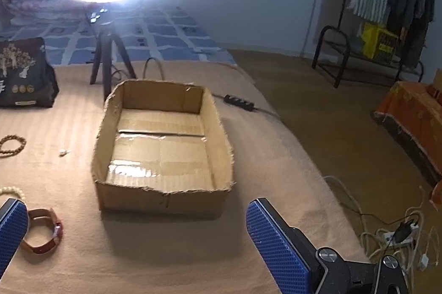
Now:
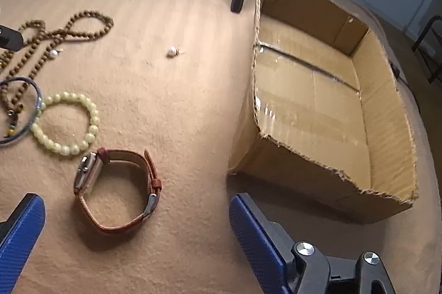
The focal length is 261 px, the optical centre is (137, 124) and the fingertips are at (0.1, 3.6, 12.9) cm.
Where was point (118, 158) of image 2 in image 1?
[38, 215]
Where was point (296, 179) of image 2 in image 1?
[130, 201]
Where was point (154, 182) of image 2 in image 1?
[56, 221]
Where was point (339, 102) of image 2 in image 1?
[183, 150]
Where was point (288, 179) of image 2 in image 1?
[126, 202]
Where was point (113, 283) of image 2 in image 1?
[47, 279]
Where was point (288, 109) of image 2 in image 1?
[137, 167]
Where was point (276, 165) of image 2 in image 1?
[114, 197]
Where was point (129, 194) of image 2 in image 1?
[47, 233]
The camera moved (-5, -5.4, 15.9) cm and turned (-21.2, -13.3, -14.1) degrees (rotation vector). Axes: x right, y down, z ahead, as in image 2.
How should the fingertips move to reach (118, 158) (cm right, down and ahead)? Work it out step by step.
Same point in image 1: (38, 215)
Lens distortion: too large to triangulate
Estimated depth ≈ 18.7 cm
Right of the camera = (x - centre x) * depth / focal length = (118 - 137) * 18.7 / 261 = -1.4 cm
Down from the camera = (y - centre y) * depth / focal length = (158 - 124) * 18.7 / 261 = 2.4 cm
Offset = (right, down, depth) - fingertips = (-1.4, 2.4, 18.7) - (0.1, 3.6, 12.9) = (-1.5, -1.2, 5.8) cm
Would closing now pinch that exact spot? no
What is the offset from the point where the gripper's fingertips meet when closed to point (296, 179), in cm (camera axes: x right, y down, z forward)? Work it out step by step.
Same point in image 1: (130, 201)
Lens distortion: too large to triangulate
Estimated depth ≈ 14.3 cm
Right of the camera ≈ 10.3 cm
Down from the camera ≈ 3.6 cm
Offset = (right, down, depth) - fingertips = (10.3, 3.6, 14.3) - (0.1, 3.6, 12.9) = (10.2, 0.0, 1.4) cm
Would closing now pinch that exact spot? no
